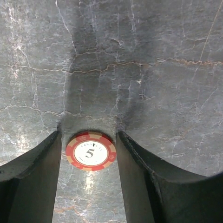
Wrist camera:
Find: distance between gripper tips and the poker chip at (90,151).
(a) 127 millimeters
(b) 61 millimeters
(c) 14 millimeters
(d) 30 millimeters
(c)
